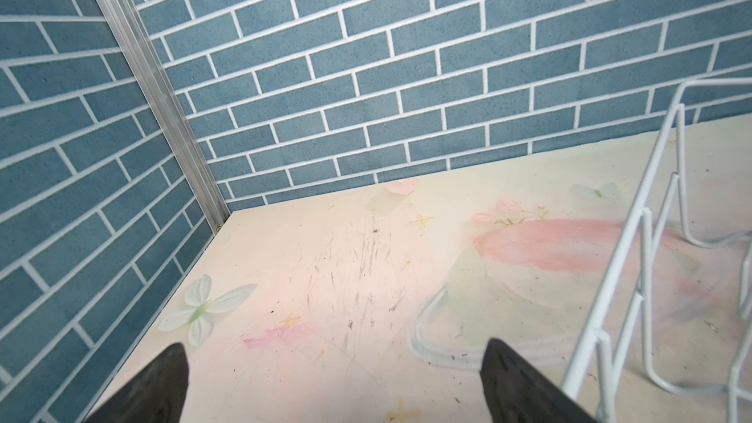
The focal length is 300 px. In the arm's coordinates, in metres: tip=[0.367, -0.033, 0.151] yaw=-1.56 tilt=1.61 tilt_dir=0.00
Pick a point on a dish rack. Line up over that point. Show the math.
Dish rack: pixel (574, 375)
Going straight down, the gripper lands: below the picture
Error right in the picture: about 0.078 m
Error up in the picture: about 0.001 m
Picture right, in the arm's axes = (cos(yaw), sin(yaw)) = (cos(-1.56), sin(-1.56)) = (0.011, -1.000)
Picture up, in the arm's axes = (-sin(yaw), cos(yaw)) = (1.000, 0.011)
Move = error right * picture right + error up * picture up = 0.078 * (0.011, -1.000) + 0.001 * (1.000, 0.011) = (0.002, -0.078) m
Goal = tip + move = (0.367, -0.033) + (0.002, -0.078) = (0.369, -0.111) m
Length of the move = sqrt(0.002^2 + (-0.078)^2) = 0.078 m
Lined up before the move (within 0.02 m)? 0.078 >= 0.02, so no
